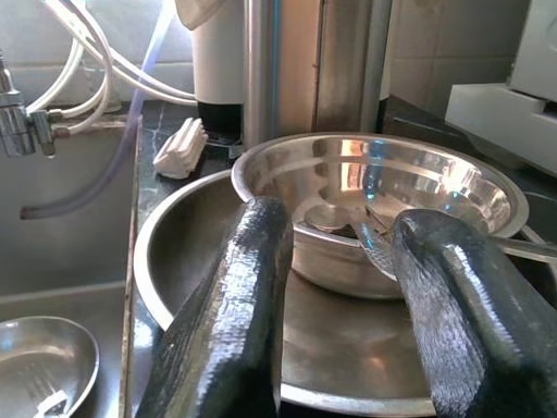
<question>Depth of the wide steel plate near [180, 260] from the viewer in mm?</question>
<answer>approx. 223 millimeters</answer>
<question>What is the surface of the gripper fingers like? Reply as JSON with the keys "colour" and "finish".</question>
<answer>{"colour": "black", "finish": "shiny and wrinkled"}</answer>
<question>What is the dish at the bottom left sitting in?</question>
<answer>The metal sink.</answer>
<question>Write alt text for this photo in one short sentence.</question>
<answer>Two dark gripper fingers reach toward shiny metal bowls on a kitchen counter beside a sink.</answer>
